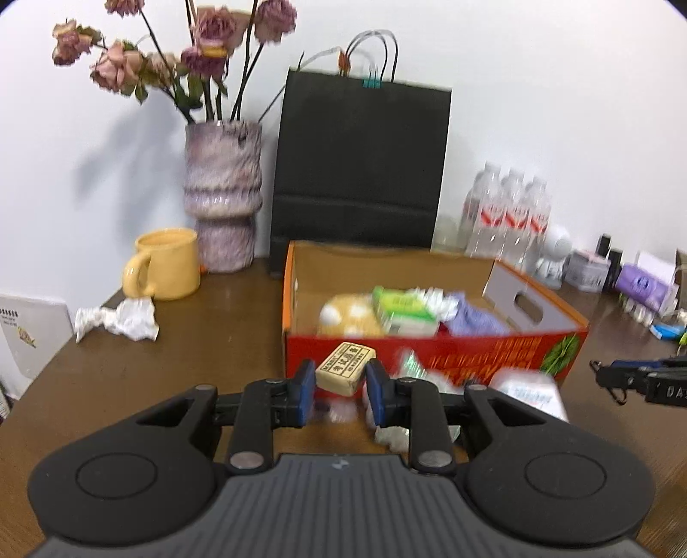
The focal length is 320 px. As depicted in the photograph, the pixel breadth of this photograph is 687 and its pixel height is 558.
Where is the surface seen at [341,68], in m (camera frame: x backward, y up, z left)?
(-0.425, 0.350, 0.001)

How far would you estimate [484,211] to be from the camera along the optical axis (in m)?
0.555

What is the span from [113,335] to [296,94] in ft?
1.343

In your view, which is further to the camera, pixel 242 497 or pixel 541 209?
pixel 541 209

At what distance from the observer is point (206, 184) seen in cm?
42.6

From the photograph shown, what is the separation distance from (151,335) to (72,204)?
51.9 cm

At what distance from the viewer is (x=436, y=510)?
44 millimetres

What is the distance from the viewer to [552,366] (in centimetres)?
29.3

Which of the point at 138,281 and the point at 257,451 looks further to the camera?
the point at 138,281

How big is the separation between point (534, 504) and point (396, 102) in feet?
1.640

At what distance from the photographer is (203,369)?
287mm

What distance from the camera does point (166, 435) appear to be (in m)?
0.062

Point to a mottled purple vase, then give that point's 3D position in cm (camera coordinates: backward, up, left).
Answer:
(223, 193), at (-44.0, 14.0, 17.6)

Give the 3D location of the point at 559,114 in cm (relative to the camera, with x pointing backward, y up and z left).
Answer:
(-52.5, 39.3, -49.4)

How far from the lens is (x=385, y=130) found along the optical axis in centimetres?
43.7

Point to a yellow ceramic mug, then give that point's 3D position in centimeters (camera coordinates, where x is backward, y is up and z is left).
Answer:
[164, 265], at (-38.1, 3.0, 23.6)

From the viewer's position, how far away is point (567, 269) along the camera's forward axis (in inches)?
26.37

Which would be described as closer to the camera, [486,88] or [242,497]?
[242,497]

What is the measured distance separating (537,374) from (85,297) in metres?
0.900
